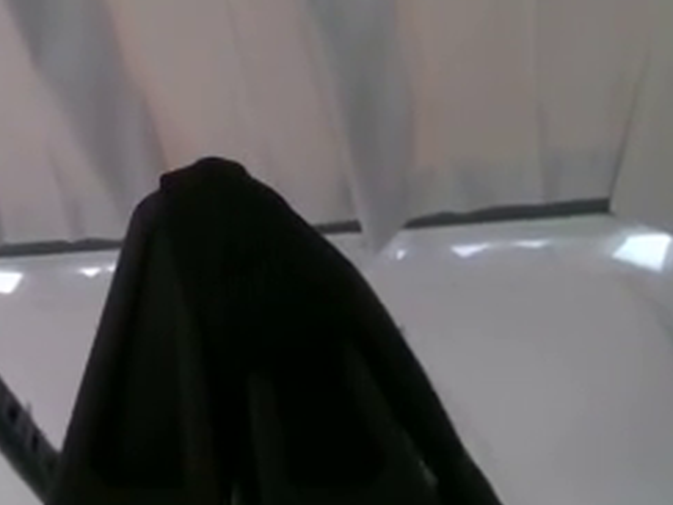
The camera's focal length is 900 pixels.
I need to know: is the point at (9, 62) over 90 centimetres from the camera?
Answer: Yep
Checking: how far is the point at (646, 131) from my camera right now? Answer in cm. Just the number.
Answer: 142.1
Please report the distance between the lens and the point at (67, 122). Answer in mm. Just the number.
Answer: 1330
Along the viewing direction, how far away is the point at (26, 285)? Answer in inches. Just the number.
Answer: 63.0
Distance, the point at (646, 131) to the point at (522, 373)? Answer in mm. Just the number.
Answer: 393
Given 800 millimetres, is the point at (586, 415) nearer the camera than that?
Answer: Nope
